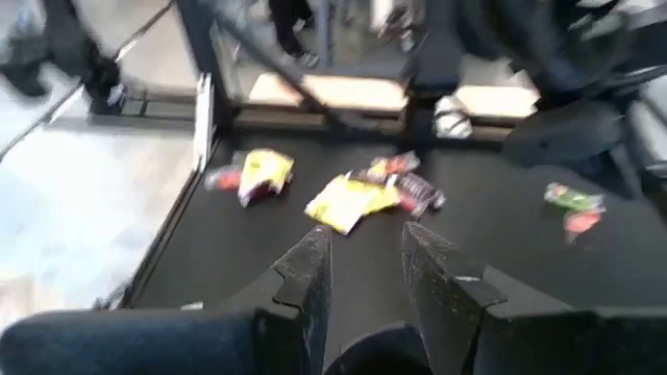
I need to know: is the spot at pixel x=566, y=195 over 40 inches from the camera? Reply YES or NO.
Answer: NO
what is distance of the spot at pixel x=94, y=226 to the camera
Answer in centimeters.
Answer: 50 centimeters
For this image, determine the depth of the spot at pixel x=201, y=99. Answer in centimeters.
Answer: 57 centimeters
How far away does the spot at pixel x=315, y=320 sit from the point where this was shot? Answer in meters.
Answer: 0.07 meters
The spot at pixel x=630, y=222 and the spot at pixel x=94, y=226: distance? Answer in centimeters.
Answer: 78 centimeters
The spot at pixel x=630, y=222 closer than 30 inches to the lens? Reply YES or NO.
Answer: YES
